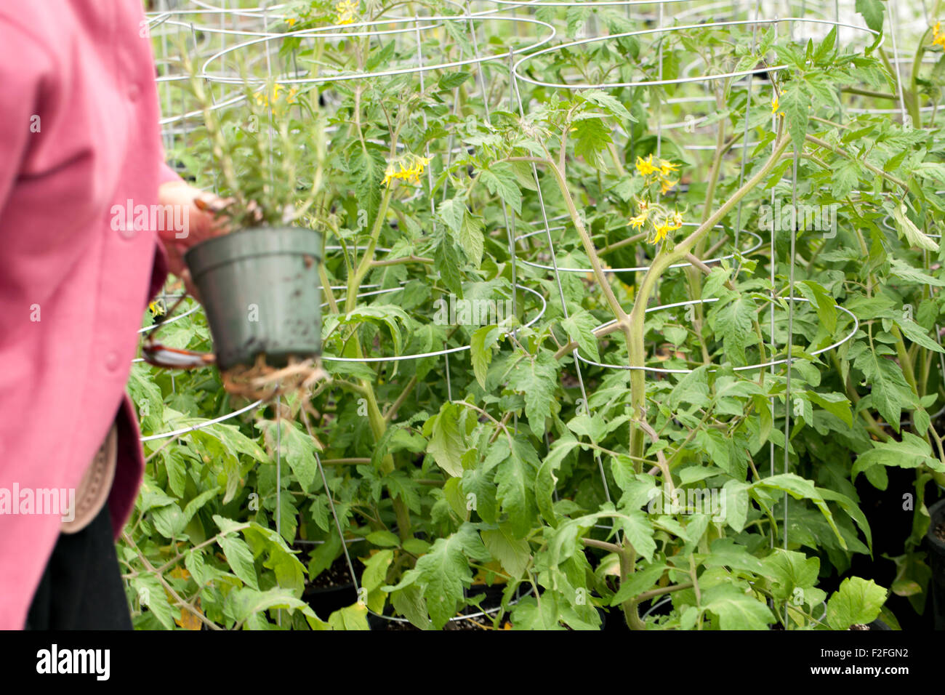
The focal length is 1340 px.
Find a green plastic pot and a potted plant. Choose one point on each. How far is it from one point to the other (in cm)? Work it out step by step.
Green plastic pot: pixel (260, 293), depth ≈ 92.9 cm
Potted plant: pixel (261, 227), depth ≈ 94.0 cm
Offset across the image ≈ 4.7 cm
Depth offset = 94.0 - 92.9 = 1.1 cm
Straight-line distance = √(offset across the image² + depth offset²) = √(4.7² + 1.1²) = 4.8 cm
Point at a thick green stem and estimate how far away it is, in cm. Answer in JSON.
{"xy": [655, 277], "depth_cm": 138.0}
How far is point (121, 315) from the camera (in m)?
0.920
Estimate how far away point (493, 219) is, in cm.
171.6
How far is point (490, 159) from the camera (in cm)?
140.2
